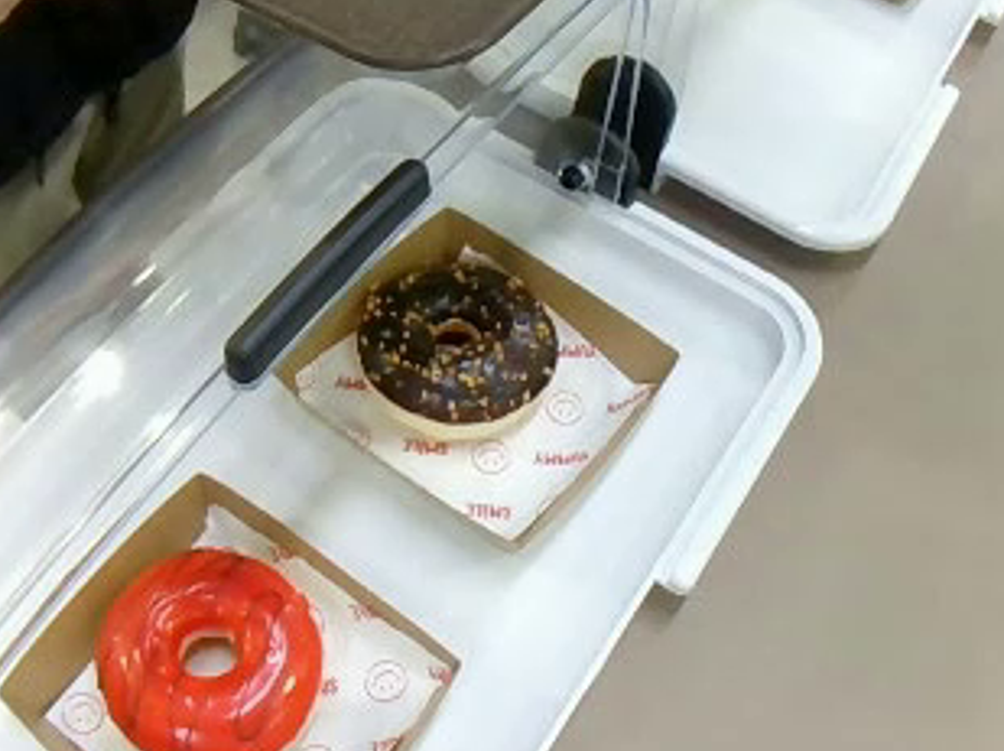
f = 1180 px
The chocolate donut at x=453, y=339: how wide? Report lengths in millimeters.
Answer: Close to 91 mm.
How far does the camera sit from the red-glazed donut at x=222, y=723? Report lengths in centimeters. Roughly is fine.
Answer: About 42 cm.
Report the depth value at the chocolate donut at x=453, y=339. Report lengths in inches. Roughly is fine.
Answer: Roughly 21 in.
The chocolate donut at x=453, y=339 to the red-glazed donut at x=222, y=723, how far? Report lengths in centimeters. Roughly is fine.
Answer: My estimate is 20 cm.
